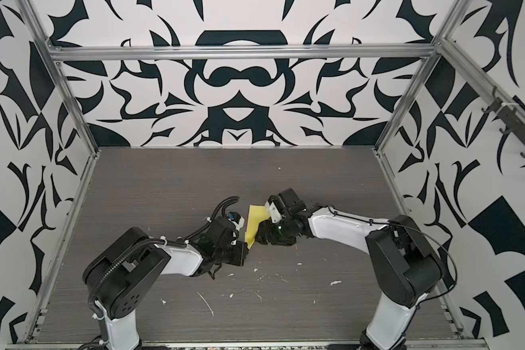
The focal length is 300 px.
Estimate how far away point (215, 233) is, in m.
0.754
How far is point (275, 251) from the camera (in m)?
0.951
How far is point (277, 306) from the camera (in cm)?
84.6
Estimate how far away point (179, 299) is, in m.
0.861
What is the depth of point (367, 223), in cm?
56.8
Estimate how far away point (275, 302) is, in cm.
85.6
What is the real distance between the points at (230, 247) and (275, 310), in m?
0.217
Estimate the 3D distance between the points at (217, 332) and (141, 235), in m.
0.430
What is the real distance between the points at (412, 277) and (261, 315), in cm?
45.5
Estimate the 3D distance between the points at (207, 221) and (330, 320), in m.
0.435
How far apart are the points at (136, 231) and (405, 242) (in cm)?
49.0
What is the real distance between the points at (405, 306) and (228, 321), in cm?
46.8
